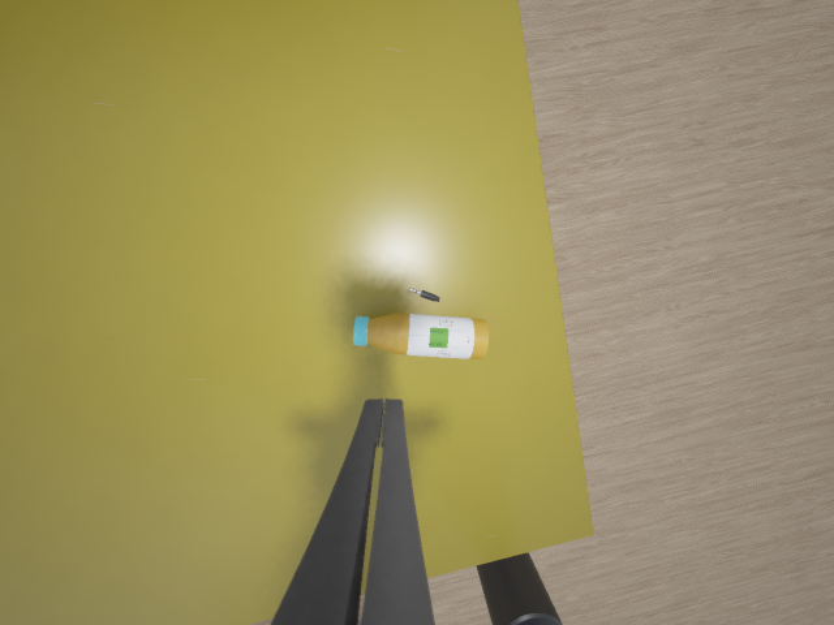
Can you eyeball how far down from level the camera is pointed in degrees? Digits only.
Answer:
81
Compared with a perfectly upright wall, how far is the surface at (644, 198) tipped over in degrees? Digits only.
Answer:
90
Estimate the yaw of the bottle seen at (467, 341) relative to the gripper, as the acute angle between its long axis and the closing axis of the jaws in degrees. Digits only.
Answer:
5
